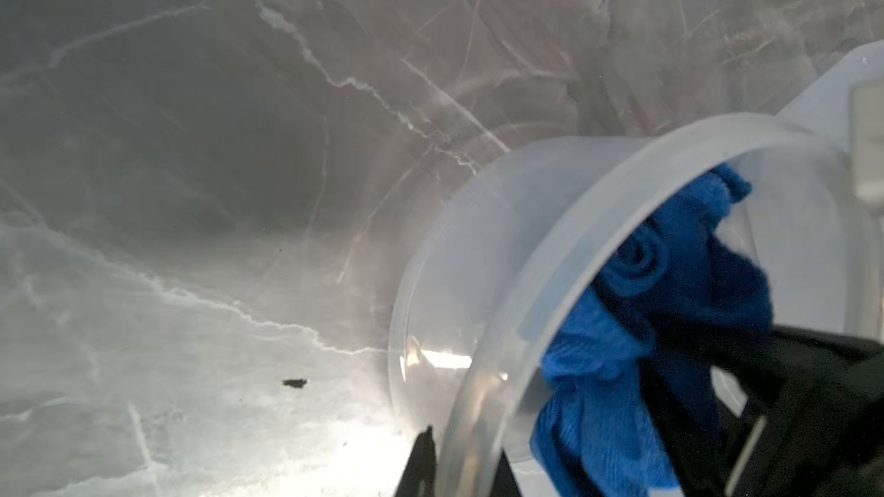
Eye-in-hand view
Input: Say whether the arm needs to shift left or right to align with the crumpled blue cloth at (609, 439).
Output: Right, that's it.
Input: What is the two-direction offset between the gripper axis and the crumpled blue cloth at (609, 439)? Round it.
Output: It's 5 cm to the right and 3 cm down.
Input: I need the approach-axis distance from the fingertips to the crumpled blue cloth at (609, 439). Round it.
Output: That'd be 3 cm.
